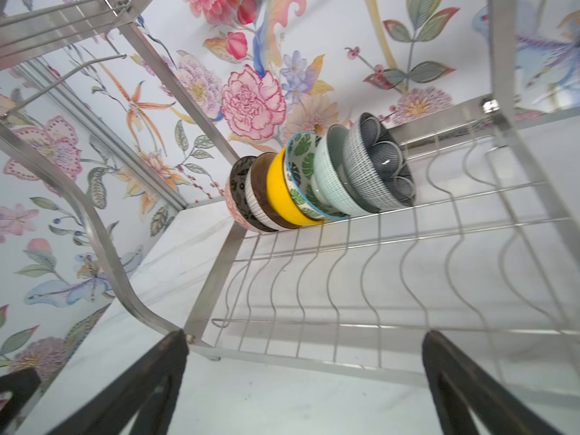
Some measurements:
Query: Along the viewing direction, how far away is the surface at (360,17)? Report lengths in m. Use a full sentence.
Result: The surface at (360,17) appears at a camera distance of 0.32 meters.
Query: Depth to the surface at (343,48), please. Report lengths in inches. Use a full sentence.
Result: The surface at (343,48) has a depth from the camera of 14 inches.
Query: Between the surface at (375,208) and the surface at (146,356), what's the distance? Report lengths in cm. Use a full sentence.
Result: A straight line from the surface at (375,208) to the surface at (146,356) would be 24 centimeters long.
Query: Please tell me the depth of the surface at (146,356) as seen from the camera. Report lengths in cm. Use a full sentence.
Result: The camera sees the surface at (146,356) at a depth of 8 centimeters.
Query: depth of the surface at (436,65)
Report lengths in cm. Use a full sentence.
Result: The surface at (436,65) has a depth from the camera of 33 centimeters.
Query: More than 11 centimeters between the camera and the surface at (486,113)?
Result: Yes.
